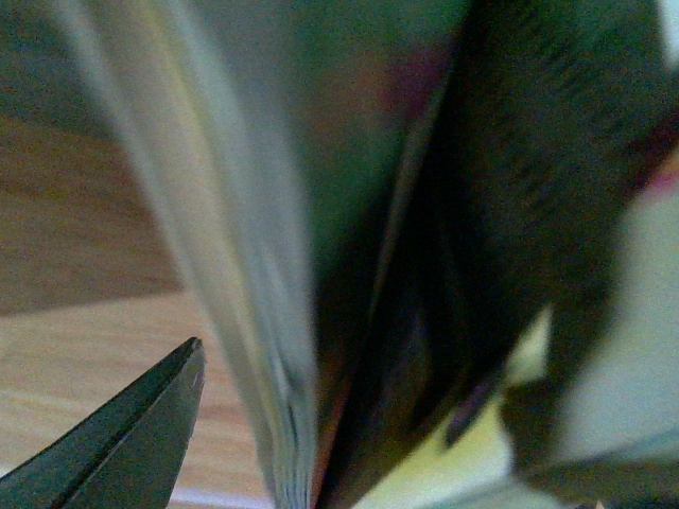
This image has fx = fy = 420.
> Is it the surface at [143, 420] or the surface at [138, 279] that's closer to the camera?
The surface at [143, 420] sits closer.
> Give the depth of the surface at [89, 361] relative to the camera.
Roughly 224 mm.
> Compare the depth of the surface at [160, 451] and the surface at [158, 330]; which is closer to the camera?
The surface at [160, 451] is nearer.
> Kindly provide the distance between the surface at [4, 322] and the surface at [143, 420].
Best guess: 212 mm.
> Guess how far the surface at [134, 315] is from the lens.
Approximately 253 mm.
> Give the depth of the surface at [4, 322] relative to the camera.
About 227 mm.
